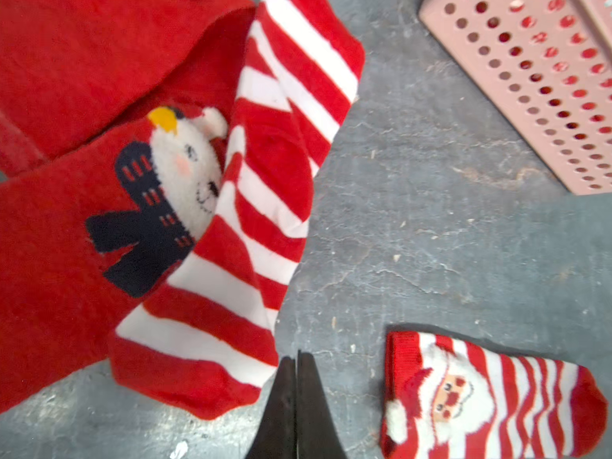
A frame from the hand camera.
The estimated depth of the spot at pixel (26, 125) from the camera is 0.096 m.
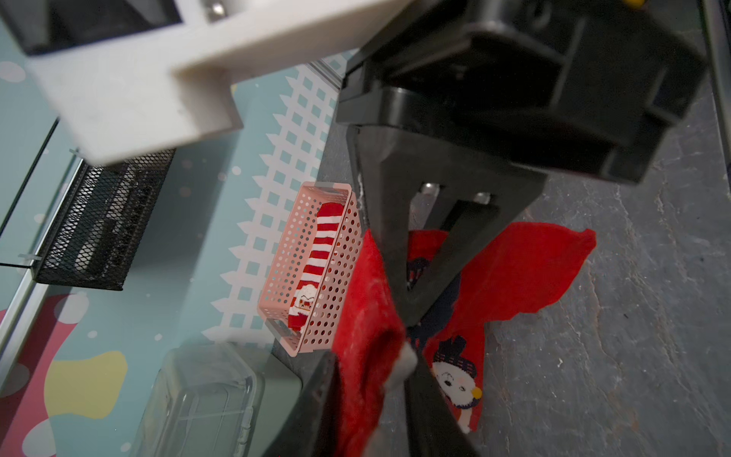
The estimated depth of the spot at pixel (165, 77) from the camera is 0.055 m.
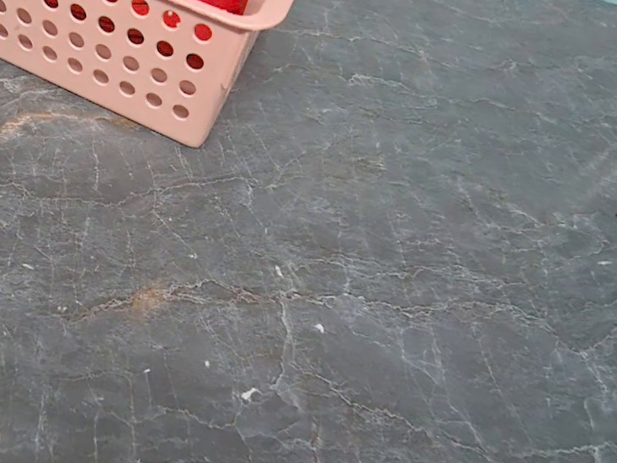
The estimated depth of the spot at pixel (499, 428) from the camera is 0.282 m.
